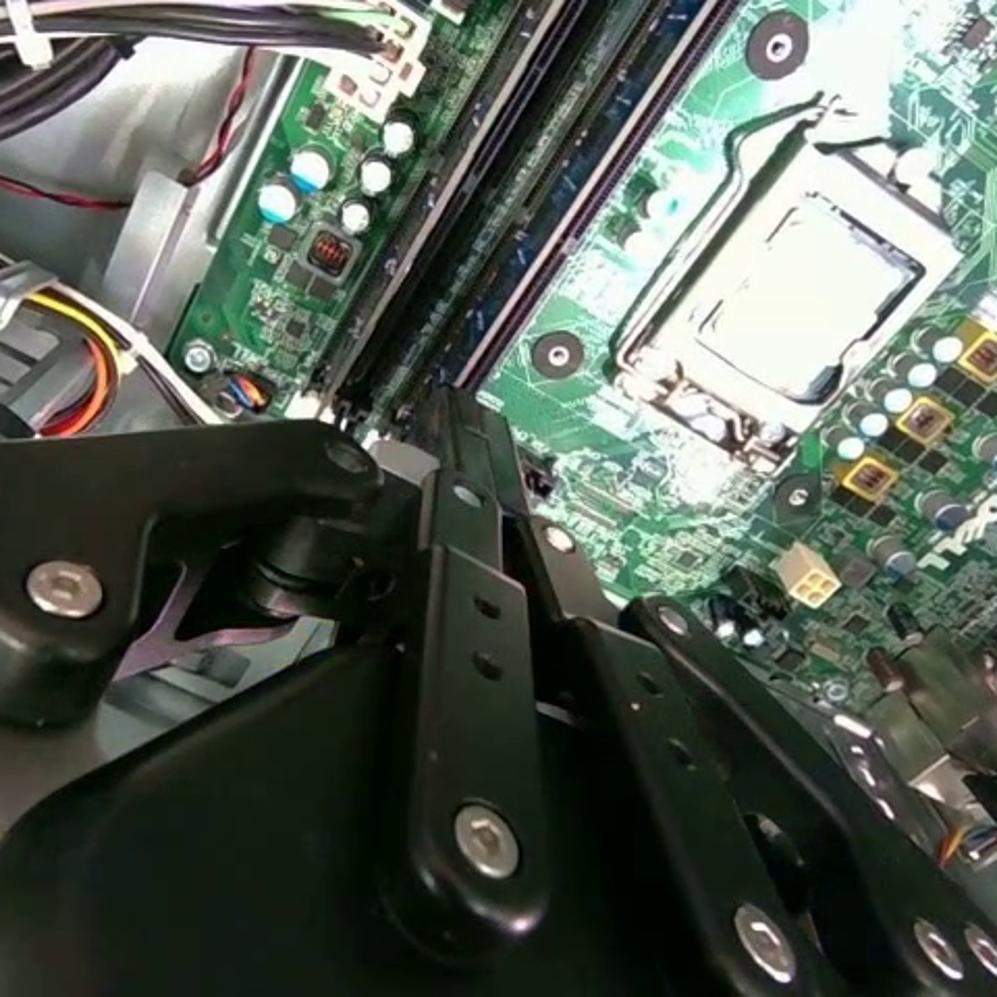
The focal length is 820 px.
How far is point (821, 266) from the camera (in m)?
0.177
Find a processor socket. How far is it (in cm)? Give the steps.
Pixel: (809, 260)
Edges: (706, 434), (867, 163)
Size in the image = sqrt((867 - 706)^2 + (434 - 163)^2) = 315 px
True size: about 6.7 cm
Depth = focal length * true size / size in the image = 820 * 6.7 / 315 = 17.4 cm
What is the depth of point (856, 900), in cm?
8.0
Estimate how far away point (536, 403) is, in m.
0.202
